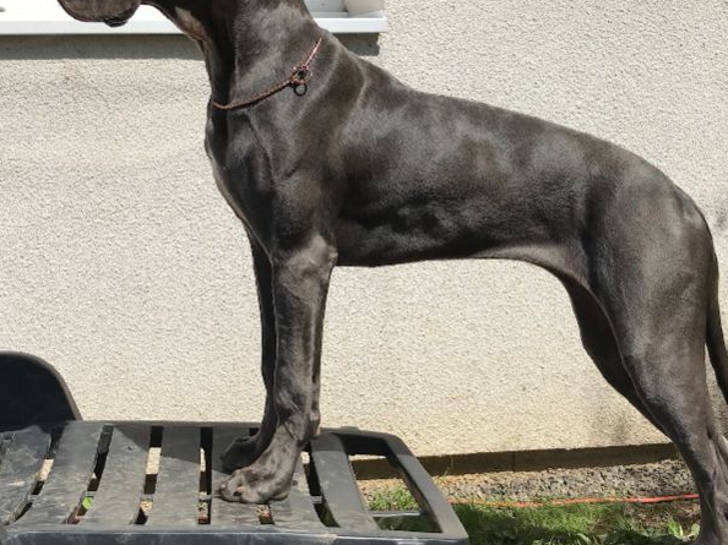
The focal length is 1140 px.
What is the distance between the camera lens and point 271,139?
2.90 meters

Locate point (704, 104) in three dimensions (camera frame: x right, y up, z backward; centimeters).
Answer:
(141, 70, -470)

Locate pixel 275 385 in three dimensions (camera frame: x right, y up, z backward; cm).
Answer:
(-23, -30, -300)

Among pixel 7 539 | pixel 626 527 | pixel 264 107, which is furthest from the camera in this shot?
pixel 626 527

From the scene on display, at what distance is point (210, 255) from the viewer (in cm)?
450

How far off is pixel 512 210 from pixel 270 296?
748 mm

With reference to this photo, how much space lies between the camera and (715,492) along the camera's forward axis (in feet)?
10.7

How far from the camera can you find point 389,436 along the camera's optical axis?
3701mm

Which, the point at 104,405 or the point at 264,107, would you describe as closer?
the point at 264,107

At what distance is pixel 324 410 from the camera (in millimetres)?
4623

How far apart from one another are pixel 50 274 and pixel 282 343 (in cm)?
178

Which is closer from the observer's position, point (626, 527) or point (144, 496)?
point (144, 496)

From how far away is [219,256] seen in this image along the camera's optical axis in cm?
450

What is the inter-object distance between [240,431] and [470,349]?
131 centimetres

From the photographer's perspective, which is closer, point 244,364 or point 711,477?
point 711,477

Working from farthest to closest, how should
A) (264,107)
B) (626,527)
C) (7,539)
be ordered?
(626,527) → (264,107) → (7,539)

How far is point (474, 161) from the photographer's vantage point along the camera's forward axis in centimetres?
306

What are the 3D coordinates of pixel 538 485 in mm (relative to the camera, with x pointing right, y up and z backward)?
(739, -901, -4845)

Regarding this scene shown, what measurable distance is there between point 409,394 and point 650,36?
1.77m

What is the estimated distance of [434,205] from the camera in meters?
3.07

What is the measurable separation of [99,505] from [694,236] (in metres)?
1.72

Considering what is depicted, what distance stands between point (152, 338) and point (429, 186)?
72.7 inches

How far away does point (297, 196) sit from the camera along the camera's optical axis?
291cm
